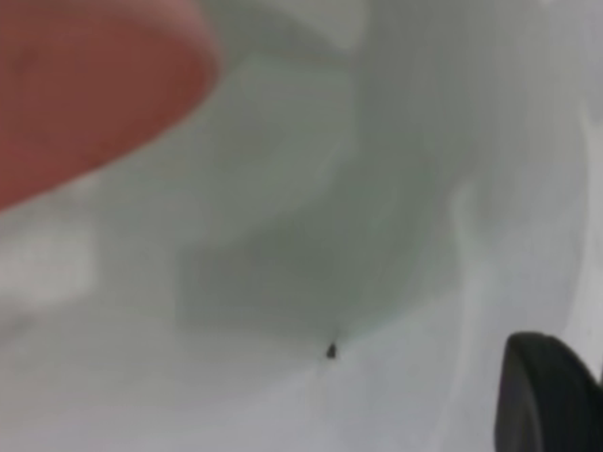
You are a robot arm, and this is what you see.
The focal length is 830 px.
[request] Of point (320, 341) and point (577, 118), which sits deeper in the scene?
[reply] point (577, 118)
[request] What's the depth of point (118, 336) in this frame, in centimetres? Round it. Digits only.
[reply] 23
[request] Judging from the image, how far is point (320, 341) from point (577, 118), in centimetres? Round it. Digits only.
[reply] 14
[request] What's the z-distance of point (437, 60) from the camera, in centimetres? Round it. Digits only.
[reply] 29
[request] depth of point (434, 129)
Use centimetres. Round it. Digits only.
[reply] 29
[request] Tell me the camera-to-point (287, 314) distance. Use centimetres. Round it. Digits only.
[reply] 26
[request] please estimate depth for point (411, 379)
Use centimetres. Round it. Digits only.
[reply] 28
